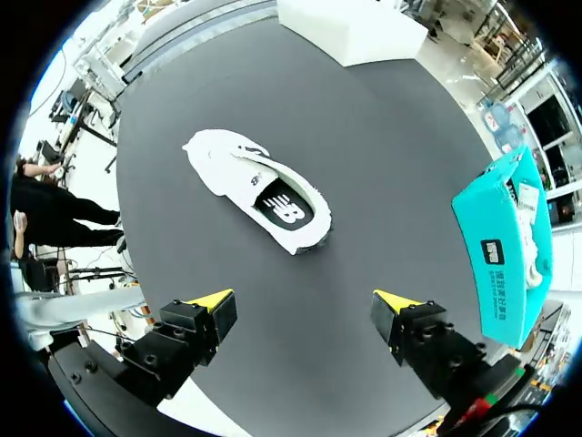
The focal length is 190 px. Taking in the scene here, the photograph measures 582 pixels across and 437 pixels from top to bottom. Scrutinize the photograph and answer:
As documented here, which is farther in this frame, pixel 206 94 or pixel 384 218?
pixel 206 94

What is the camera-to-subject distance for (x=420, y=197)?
1.053 feet

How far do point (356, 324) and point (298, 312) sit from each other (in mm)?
106

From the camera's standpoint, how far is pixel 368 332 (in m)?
0.294

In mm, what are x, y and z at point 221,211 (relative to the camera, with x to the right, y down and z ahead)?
(-148, -22, 317)

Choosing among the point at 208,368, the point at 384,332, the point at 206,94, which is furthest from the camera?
the point at 206,94

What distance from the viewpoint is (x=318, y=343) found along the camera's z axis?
0.958ft

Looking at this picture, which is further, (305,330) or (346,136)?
(346,136)

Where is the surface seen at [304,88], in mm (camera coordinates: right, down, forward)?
(-1, -299, 347)

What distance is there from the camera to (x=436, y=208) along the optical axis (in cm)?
31.9

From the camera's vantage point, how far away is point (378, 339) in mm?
292

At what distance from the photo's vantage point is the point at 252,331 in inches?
11.56

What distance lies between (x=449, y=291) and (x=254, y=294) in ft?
1.294

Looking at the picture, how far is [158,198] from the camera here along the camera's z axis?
0.320 m

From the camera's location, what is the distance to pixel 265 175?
24.7cm

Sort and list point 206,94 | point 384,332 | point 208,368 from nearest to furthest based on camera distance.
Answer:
point 384,332 < point 208,368 < point 206,94

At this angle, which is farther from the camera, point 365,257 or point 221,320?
point 365,257

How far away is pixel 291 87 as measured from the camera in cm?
34.7

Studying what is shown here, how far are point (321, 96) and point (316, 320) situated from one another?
44.4 cm

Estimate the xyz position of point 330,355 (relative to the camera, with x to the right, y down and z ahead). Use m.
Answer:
(0.048, 0.241, 0.289)

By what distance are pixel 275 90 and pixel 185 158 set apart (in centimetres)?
24.6

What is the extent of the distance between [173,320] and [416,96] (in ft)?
1.932

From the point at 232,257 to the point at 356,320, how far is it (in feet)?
0.796
